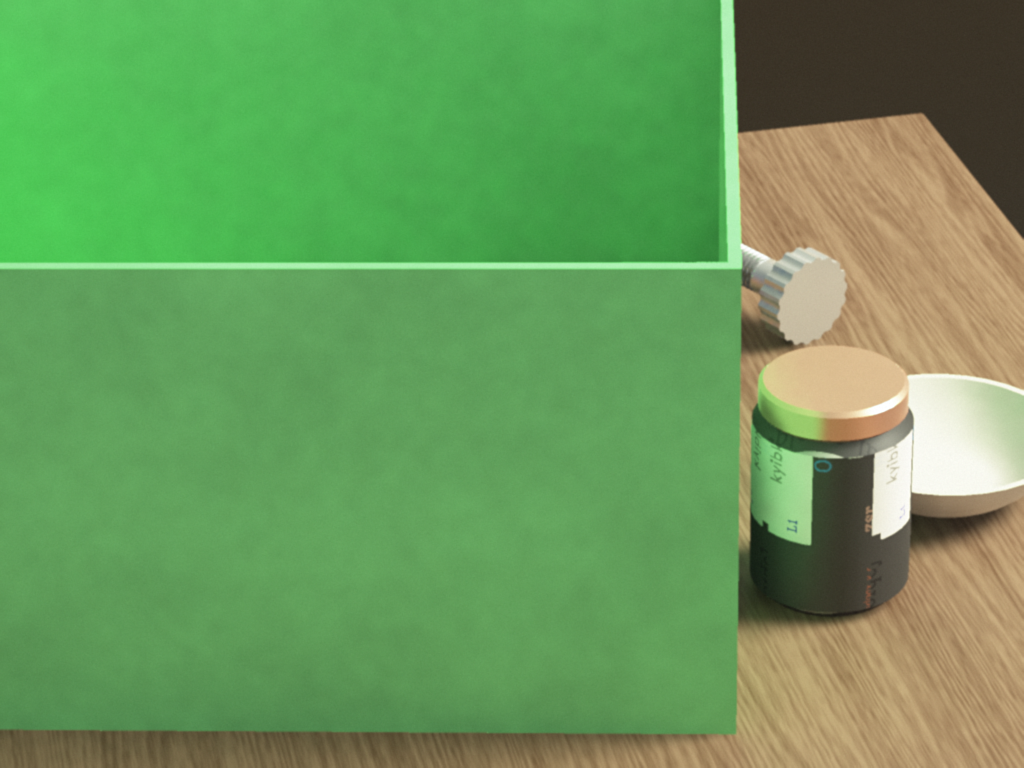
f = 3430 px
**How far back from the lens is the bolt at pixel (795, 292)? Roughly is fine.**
From the lens, the bolt at pixel (795, 292) is about 6 ft away.

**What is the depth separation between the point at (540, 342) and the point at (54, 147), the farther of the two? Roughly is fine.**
Compared with the point at (540, 342), the point at (54, 147) is farther from the lens by 1 ft.

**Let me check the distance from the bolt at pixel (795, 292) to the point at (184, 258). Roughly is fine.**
The straight-line distance between the bolt at pixel (795, 292) and the point at (184, 258) is 1 ft.

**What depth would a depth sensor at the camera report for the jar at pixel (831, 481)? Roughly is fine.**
The jar at pixel (831, 481) has a depth from the camera of 5 ft.

